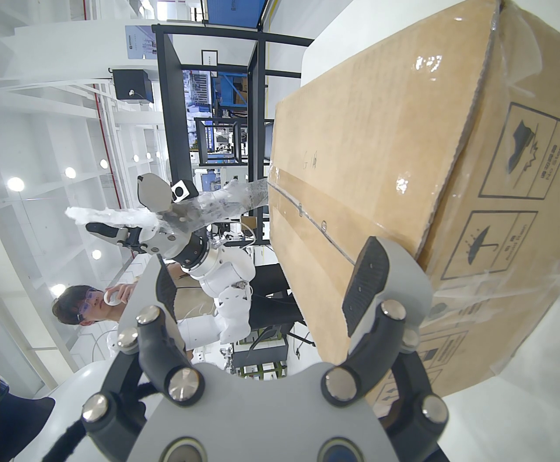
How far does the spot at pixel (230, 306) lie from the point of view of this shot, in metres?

Approximately 0.454 metres.

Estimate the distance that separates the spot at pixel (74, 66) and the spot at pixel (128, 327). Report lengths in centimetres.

Just about 426.0 centimetres.

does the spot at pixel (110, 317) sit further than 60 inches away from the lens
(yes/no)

no

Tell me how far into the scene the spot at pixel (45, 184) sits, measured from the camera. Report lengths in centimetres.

306.8 centimetres, roughly.

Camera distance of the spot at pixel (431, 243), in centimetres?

8.7 centimetres, roughly.

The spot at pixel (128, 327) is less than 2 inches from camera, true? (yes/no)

no

